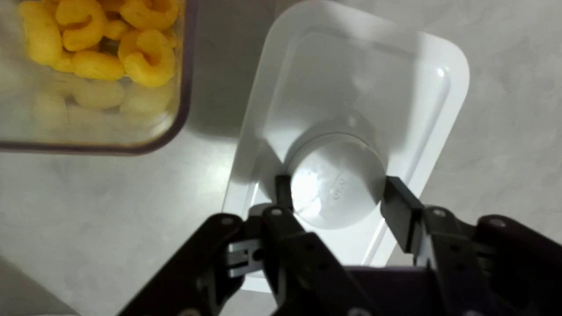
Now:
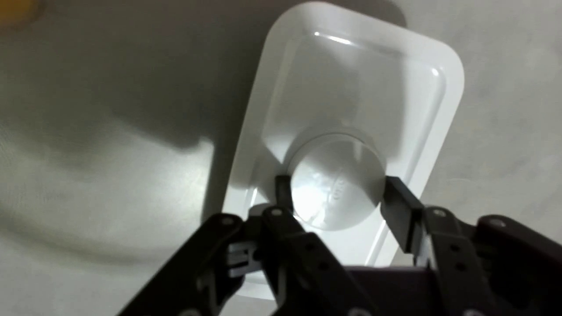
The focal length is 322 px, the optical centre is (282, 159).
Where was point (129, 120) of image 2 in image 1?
[215, 128]
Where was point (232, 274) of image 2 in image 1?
on the gripper
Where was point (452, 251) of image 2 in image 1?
on the gripper
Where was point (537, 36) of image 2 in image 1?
[486, 71]
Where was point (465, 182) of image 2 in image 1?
[435, 173]
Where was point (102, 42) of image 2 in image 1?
[204, 85]
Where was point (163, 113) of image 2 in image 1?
[234, 124]
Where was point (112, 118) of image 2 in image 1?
[206, 128]
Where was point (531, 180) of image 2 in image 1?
[489, 173]
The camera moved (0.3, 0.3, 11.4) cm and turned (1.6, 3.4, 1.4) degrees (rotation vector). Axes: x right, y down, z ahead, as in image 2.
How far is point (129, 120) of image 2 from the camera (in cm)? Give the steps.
In image 1: (215, 128)
Lens distortion: small
Corrected for the turn = (215, 128) rotated by (-1.6, -3.4, -1.4) degrees = (194, 139)
Parallax in x = 194 - 129 = 65 px
Pixels from centre = 194 - 282 = -88 px
Depth = (focal length * move right - pixels from centre * move ahead) / parallax = (322 * 0.3 - (-88) * 11.4) / 65 = (96.6 - (-1003.2)) / 65 = 1099.8 / 65 = 16.9 cm
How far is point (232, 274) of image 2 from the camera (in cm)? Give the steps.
In image 1: it moves with the camera, so can't triangulate
Depth: about 11.6 cm
